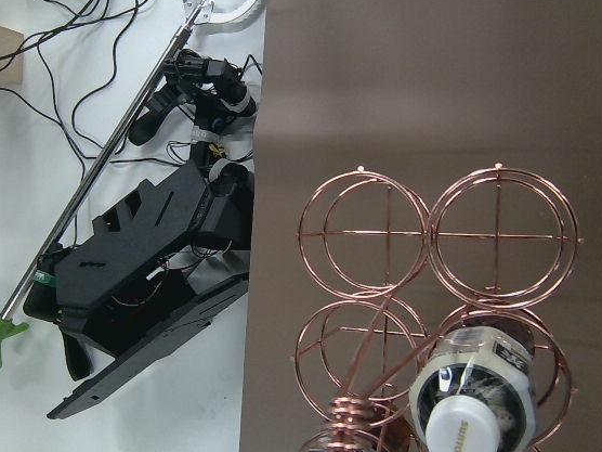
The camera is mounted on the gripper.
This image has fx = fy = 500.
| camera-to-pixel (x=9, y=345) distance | 0.879 m |
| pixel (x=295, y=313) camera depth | 0.567 m |
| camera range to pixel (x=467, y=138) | 0.469 m |
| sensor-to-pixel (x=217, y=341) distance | 0.723 m |
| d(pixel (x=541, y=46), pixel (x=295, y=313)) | 0.356 m |
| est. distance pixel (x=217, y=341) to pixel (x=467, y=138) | 0.449 m |
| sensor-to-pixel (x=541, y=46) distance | 0.435 m |
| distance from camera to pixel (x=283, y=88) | 0.552 m |
